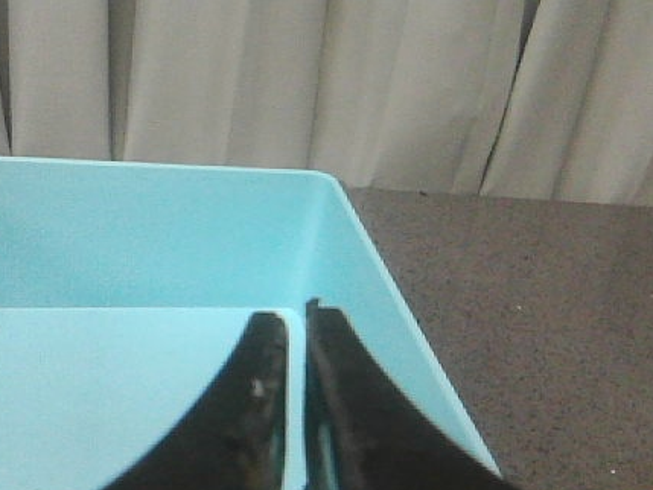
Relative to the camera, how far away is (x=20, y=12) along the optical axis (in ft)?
1.82

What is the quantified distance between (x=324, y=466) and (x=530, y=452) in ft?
1.25

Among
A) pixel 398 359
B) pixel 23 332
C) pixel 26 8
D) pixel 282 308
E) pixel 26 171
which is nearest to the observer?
pixel 398 359

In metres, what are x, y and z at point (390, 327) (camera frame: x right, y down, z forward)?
(0.029, 0.038, 0.350)

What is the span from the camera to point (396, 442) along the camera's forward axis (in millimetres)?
76

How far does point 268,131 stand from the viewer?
0.66 m

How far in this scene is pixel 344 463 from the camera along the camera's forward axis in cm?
7.2

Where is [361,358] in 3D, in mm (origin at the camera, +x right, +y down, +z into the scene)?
(4, 14, 96)

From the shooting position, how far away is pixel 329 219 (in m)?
0.44

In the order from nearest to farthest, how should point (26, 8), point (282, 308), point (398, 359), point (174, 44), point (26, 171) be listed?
point (398, 359) → point (26, 171) → point (282, 308) → point (26, 8) → point (174, 44)

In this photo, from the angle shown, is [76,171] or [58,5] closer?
[76,171]

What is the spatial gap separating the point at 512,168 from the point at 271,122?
233 mm

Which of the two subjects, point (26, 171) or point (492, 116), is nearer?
point (26, 171)

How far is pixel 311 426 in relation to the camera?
100 mm

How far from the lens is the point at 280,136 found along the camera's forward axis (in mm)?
663

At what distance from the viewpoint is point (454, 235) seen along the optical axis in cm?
64.9

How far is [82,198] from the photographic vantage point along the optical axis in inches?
16.49

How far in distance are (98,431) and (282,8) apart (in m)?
0.37

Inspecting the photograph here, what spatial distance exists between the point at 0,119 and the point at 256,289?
0.954ft

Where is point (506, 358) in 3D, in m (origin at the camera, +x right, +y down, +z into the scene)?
(0.118, 0.074, 0.509)

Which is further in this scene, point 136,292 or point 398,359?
point 136,292

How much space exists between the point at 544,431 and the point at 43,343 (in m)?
0.29

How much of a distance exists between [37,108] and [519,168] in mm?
434
